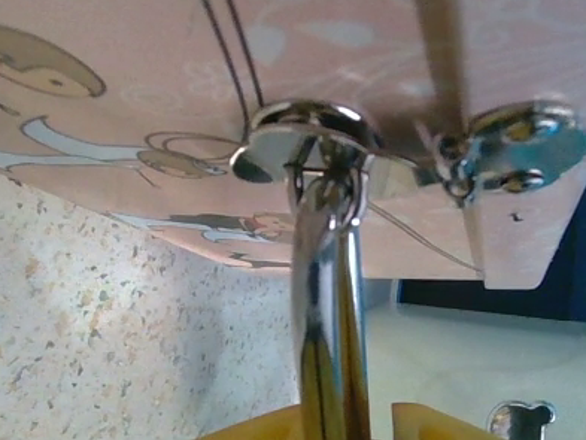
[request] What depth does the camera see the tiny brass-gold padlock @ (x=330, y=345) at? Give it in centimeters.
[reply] 6.0
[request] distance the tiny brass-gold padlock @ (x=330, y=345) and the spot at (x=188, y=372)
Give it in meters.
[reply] 0.145
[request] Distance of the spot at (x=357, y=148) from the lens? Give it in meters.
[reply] 0.060
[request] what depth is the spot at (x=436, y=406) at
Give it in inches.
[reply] 14.8
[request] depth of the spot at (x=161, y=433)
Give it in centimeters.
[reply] 18.3
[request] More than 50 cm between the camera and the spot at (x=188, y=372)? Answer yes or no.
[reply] no
